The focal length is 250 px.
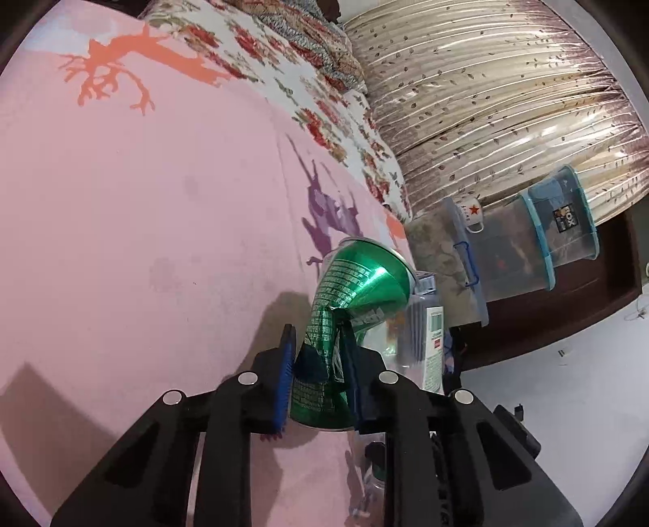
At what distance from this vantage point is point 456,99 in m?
1.122

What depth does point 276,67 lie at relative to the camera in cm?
58.1

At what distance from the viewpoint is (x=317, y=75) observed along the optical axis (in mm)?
971

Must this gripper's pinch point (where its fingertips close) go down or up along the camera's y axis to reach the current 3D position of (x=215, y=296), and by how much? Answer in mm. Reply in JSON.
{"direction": "up", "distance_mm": 21}

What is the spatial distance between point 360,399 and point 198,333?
88 millimetres

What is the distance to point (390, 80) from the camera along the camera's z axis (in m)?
1.313

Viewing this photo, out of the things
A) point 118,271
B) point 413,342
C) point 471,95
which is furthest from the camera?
point 471,95

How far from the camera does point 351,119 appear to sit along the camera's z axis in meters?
1.117

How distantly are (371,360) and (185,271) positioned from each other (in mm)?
102

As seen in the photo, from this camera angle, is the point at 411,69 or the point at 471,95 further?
the point at 411,69

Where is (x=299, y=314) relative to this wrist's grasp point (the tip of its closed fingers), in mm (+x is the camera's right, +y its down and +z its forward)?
(-13, -3, 57)

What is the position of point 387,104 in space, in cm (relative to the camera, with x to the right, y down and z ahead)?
(48.3, -117.8, 140.5)

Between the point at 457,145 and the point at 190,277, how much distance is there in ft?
5.290

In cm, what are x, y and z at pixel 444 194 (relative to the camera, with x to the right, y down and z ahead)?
(76.2, -47.1, 130.9)

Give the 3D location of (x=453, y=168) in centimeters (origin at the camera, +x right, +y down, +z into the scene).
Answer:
(81.4, -63.0, 124.6)

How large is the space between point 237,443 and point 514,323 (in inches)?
73.86

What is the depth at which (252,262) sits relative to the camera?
0.548 ft

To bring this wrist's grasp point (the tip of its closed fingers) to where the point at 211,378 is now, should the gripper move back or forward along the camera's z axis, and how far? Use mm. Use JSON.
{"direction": "back", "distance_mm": 19}

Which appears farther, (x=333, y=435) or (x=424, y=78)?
(x=424, y=78)

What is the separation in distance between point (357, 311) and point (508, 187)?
4.951ft

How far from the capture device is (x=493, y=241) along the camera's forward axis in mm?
726

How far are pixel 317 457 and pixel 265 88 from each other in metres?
0.656

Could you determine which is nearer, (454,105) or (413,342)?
(413,342)

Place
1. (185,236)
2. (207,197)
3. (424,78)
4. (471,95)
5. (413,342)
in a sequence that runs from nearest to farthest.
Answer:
1. (185,236)
2. (207,197)
3. (413,342)
4. (471,95)
5. (424,78)

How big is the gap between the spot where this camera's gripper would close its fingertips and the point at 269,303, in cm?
5.0

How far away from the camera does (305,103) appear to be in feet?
2.093

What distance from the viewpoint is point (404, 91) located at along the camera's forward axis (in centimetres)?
130.0
